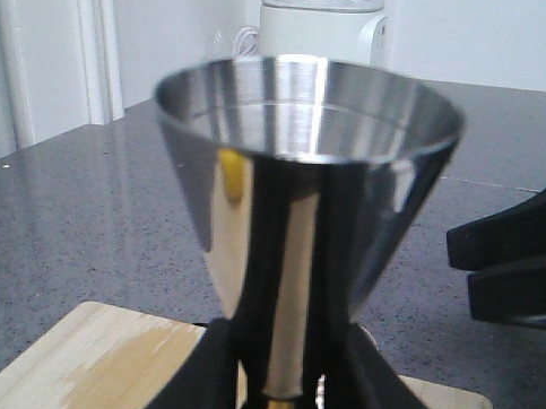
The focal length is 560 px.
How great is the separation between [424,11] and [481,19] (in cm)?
11.1

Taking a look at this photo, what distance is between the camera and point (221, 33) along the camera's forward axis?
1.140 meters

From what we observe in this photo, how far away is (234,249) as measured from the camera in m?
0.081

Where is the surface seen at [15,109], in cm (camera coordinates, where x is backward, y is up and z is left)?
(-71.4, 12.0, 32.4)

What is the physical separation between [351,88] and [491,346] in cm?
33.5

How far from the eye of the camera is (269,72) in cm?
11.1

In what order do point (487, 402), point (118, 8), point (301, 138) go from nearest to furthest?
point (301, 138) < point (487, 402) < point (118, 8)

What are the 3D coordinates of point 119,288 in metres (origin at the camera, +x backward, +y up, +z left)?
(-0.444, -0.066, 0.121)

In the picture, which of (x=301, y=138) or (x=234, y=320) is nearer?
(x=234, y=320)

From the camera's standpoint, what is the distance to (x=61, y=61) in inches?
30.05

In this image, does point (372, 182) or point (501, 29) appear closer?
point (372, 182)

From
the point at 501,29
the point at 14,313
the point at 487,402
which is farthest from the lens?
the point at 501,29

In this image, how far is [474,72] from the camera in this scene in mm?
1146

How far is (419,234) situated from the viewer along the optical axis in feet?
1.775

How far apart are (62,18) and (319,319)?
0.769 meters

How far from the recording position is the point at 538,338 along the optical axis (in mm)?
401

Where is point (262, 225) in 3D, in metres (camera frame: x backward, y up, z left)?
(-0.075, -0.003, 0.001)

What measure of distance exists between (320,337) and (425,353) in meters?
0.317

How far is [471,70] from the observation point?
1.146 m

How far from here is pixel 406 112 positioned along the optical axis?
104mm

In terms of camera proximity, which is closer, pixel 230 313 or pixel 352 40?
pixel 230 313

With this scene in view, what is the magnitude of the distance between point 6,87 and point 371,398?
2.354 ft
